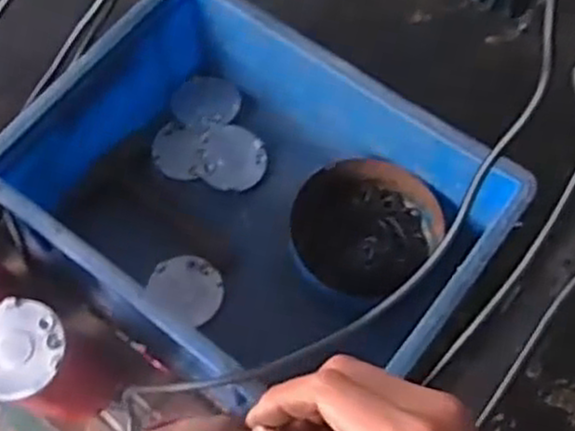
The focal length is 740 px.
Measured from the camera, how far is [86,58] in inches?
27.50

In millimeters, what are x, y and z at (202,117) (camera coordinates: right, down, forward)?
(-94, -108, 825)

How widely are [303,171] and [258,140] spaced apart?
0.208 ft

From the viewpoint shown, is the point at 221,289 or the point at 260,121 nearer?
the point at 221,289

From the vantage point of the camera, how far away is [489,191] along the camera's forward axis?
0.66m

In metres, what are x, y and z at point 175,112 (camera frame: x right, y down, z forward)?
(-0.125, -0.114, 0.826)

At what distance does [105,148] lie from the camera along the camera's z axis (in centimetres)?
79.7

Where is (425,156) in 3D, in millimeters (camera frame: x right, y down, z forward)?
(129, -54, 703)

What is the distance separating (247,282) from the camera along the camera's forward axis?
757 millimetres

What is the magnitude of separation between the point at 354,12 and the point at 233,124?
0.21m

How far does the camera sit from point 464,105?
0.90 metres

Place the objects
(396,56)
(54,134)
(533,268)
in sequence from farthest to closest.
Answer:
(396,56) > (533,268) > (54,134)

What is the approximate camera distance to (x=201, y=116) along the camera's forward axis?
82.5 centimetres

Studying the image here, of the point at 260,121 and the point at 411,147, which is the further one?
the point at 260,121

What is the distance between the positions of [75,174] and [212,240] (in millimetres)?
157

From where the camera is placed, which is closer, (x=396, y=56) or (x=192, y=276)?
(x=192, y=276)

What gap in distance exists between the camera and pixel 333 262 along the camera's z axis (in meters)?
0.76

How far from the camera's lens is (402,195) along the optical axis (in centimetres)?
78.4

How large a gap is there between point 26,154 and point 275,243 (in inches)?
10.24

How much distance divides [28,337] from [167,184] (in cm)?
29.1

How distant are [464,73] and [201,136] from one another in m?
0.32

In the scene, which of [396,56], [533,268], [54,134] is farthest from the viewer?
[396,56]

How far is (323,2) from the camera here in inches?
35.01
